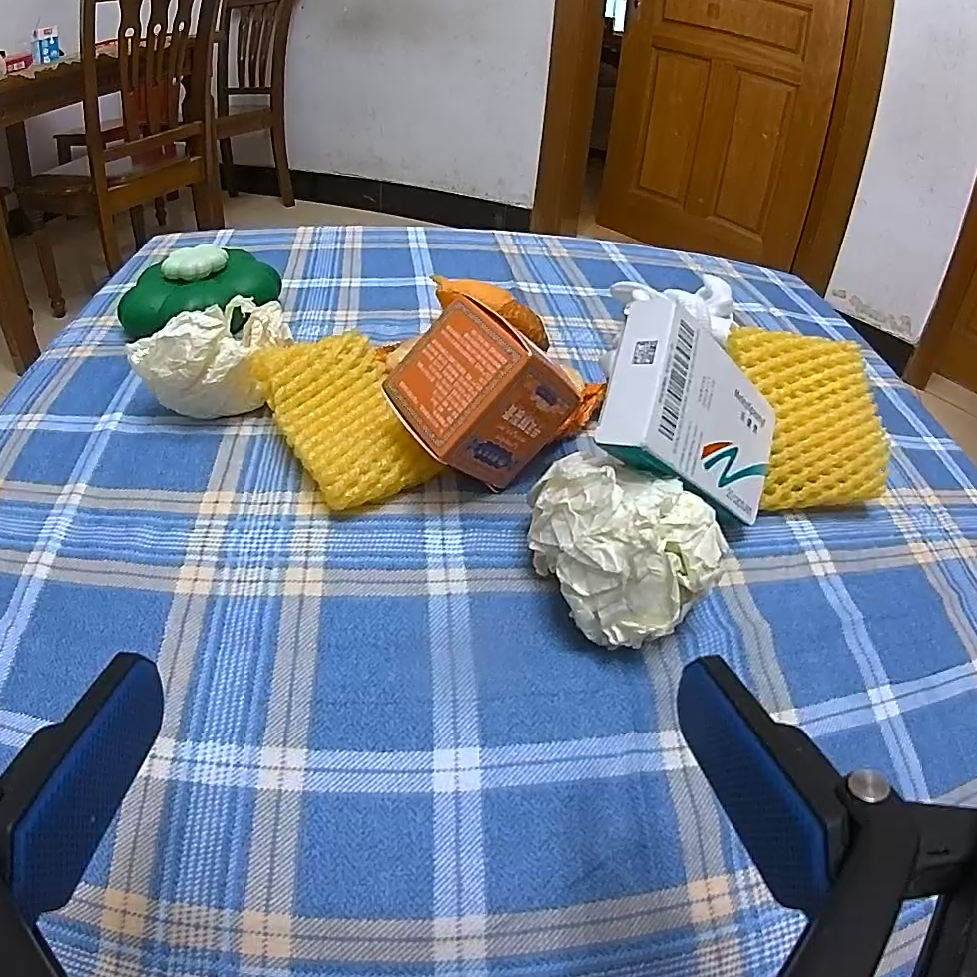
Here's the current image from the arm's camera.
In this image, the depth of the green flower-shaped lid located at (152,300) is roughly 30.1 cm.
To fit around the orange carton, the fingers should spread 5.9 cm.
